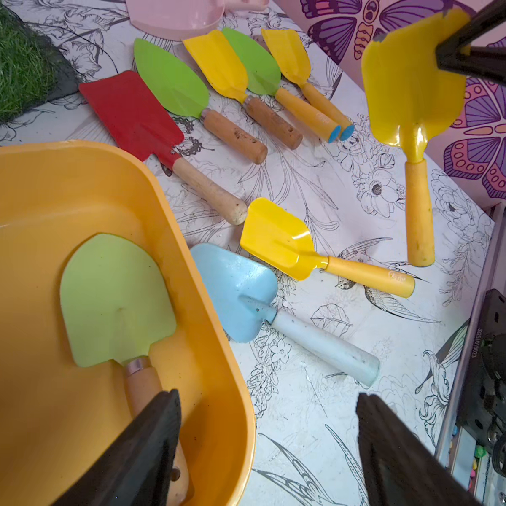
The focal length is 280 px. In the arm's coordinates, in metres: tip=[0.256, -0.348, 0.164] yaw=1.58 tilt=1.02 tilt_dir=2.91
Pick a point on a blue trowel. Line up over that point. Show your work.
Blue trowel: at (232, 293)
Where the gripper would land: (200, 413)
Error right in the image ≈ 0.019 m
Error up in the image ≈ 0.091 m
Image right, in the arm's axes = (cos(yaw), sin(yaw)) = (cos(1.58), sin(1.58)) = (-0.009, 1.000)
Image up, in the arm's axes = (-sin(yaw), cos(yaw)) = (-1.000, -0.009)
Move = error right · image right + error up · image up = 0.019 · (-0.009, 1.000) + 0.091 · (-1.000, -0.009) = (-0.091, 0.018) m
Goal = tip + move = (0.256, -0.348) + (-0.091, 0.018) = (0.165, -0.330) m
Distance to move = √((-0.091)² + 0.018²) = 0.093 m
Lined up to begin with (within 0.02 m)? 0.093 ≥ 0.02, so no
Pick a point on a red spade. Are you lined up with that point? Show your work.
Red spade: at (130, 113)
Where the gripper would land: (200, 413)
Error right in the image ≈ -0.101 m
Error up in the image ≈ 0.247 m
Image right, in the arm's axes = (cos(yaw), sin(yaw)) = (cos(1.58), sin(1.58)) = (-0.009, 1.000)
Image up, in the arm's axes = (-sin(yaw), cos(yaw)) = (-1.000, -0.009)
Move = error right · image right + error up · image up = -0.101 · (-0.009, 1.000) + 0.247 · (-1.000, -0.009) = (-0.246, -0.103) m
Goal = tip + move = (0.256, -0.348) + (-0.246, -0.103) = (0.010, -0.451) m
Distance to move = √((-0.246)² + (-0.103)²) = 0.267 m
Lined up (within 0.02 m)? 0.267 ≥ 0.02, so no
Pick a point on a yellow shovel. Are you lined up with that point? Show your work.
Yellow shovel: at (411, 88)
Where the gripper would land: (200, 413)
Error right in the image ≈ 0.105 m
Error up in the image ≈ 0.195 m
Image right, in the arm's axes = (cos(yaw), sin(yaw)) = (cos(1.58), sin(1.58)) = (-0.009, 1.000)
Image up, in the arm's axes = (-sin(yaw), cos(yaw)) = (-1.000, -0.009)
Move = error right · image right + error up · image up = 0.105 · (-0.009, 1.000) + 0.195 · (-1.000, -0.009) = (-0.196, 0.103) m
Goal = tip + move = (0.256, -0.348) + (-0.196, 0.103) = (0.060, -0.245) m
Distance to move = √((-0.196)² + 0.103²) = 0.221 m
Lined up (within 0.02 m)? 0.221 ≥ 0.02, so no
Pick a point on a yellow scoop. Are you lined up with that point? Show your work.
Yellow scoop: at (280, 238)
Where the gripper would land: (200, 413)
Error right in the image ≈ 0.061 m
Error up in the image ≈ 0.146 m
Image right, in the arm's axes = (cos(yaw), sin(yaw)) = (cos(1.58), sin(1.58)) = (-0.009, 1.000)
Image up, in the arm's axes = (-sin(yaw), cos(yaw)) = (-1.000, -0.009)
Move = error right · image right + error up · image up = 0.061 · (-0.009, 1.000) + 0.146 · (-1.000, -0.009) = (-0.147, 0.060) m
Goal = tip + move = (0.256, -0.348) + (-0.147, 0.060) = (0.109, -0.288) m
Distance to move = √((-0.147)² + 0.060²) = 0.159 m
Lined up (within 0.02 m)? 0.159 ≥ 0.02, so no
